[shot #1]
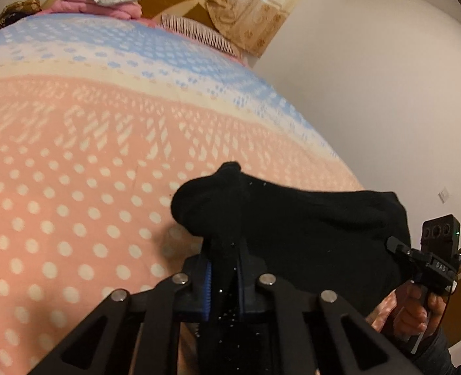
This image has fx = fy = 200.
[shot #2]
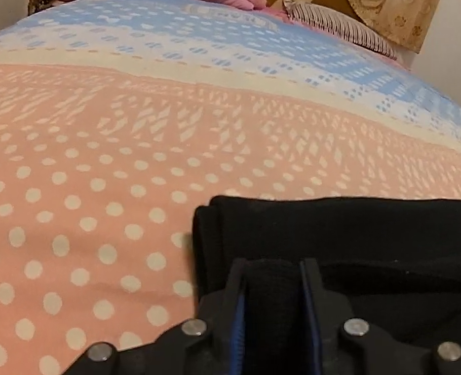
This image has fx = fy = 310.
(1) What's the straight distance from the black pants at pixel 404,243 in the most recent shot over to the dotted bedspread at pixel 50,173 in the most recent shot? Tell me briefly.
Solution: Looks like 22.0 centimeters.
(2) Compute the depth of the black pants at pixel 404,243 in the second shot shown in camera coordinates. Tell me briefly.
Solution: Roughly 17.0 centimeters from the viewpoint.
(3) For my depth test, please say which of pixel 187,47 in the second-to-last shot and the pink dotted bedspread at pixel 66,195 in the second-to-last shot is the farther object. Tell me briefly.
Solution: Pixel 187,47 in the second-to-last shot, it's more distant.
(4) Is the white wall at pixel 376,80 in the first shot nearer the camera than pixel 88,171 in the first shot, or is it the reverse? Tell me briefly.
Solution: Pixel 88,171 in the first shot sits closer.
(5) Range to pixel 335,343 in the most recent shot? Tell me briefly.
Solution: About 6.9 centimeters.
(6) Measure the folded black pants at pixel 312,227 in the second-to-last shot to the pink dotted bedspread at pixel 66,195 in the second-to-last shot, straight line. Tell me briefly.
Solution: ~21.9 centimeters
